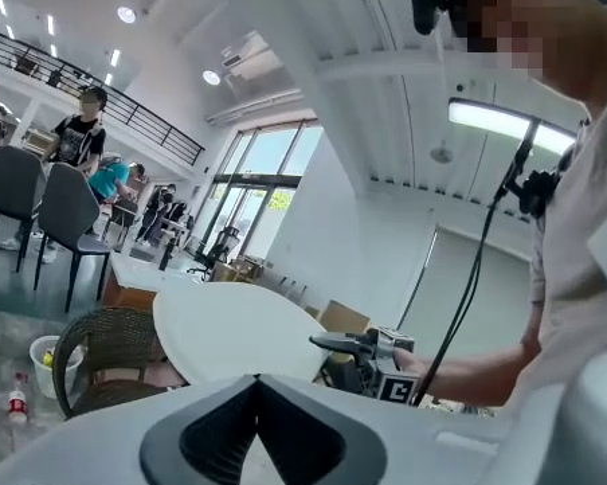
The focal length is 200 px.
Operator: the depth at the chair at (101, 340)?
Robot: Around 45.2 cm.
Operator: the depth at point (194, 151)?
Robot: Around 677.2 cm.
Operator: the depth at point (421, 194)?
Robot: Around 298.2 cm.
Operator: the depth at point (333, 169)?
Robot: Around 384.4 cm.
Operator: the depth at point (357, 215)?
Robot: Around 332.1 cm.
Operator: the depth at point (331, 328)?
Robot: Around 275.8 cm.
